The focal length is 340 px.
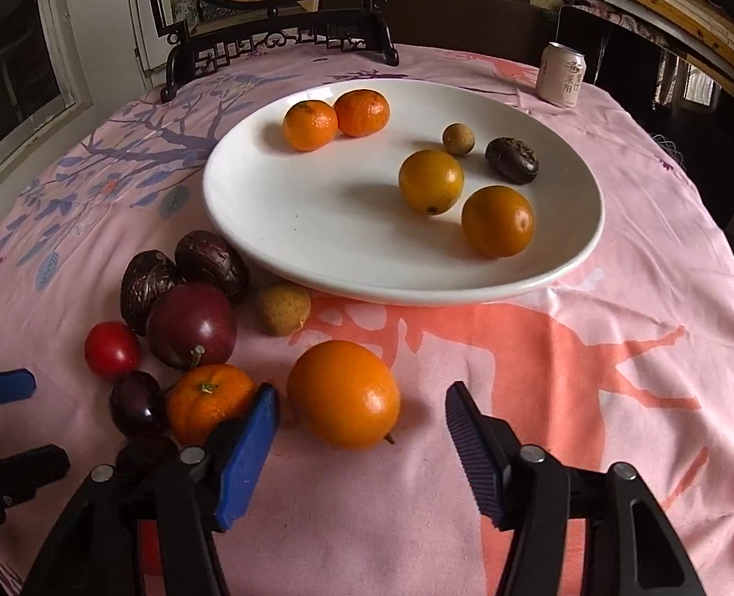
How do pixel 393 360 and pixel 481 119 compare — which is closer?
pixel 393 360

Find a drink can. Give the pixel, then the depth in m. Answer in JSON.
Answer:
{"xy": [560, 75], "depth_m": 0.319}

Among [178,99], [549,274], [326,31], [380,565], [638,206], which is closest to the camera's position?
[380,565]

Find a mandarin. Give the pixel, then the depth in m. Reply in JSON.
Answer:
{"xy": [208, 403], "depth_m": 0.100}

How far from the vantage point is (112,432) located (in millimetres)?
113

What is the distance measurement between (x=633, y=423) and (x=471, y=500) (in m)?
0.087

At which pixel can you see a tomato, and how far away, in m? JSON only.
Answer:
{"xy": [112, 350], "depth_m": 0.118}

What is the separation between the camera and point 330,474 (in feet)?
0.368

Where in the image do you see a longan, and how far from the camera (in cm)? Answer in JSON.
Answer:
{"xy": [283, 308], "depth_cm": 13.3}

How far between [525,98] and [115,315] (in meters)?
0.480

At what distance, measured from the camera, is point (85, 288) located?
16.6 centimetres

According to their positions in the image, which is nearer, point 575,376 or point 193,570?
point 193,570

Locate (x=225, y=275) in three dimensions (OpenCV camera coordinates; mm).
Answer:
(-61, -10, 135)

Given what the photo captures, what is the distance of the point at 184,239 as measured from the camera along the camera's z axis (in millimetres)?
139

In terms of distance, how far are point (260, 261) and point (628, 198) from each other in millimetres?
289

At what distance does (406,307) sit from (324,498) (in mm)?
92

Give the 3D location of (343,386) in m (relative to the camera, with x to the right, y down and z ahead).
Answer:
(-0.007, 0.028, 0.105)

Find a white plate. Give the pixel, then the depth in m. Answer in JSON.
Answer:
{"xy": [314, 242], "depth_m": 0.174}

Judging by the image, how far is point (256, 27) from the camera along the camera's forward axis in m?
0.398

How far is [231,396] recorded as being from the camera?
0.104m

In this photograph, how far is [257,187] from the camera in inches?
7.89

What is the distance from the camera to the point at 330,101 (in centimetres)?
25.6
